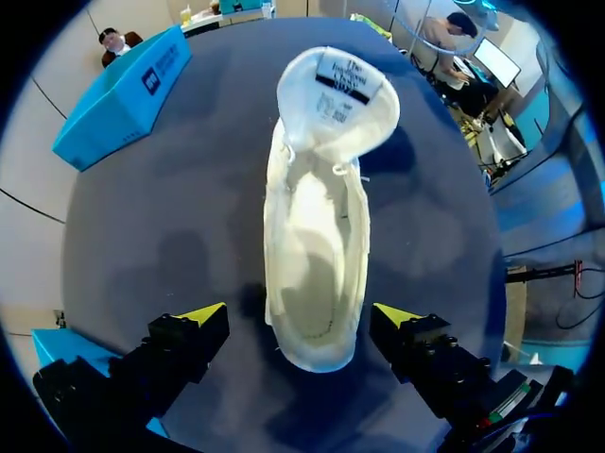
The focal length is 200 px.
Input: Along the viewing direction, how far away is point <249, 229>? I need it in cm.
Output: 23 cm.
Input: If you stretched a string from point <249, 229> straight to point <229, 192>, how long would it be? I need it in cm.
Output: 6 cm.
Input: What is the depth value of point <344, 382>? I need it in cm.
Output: 19 cm.
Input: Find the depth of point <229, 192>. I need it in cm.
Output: 24 cm.
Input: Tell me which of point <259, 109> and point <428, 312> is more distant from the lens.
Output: Point <259, 109>.
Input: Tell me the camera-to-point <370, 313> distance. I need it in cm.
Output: 21 cm.
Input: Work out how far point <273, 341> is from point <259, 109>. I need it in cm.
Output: 34 cm.
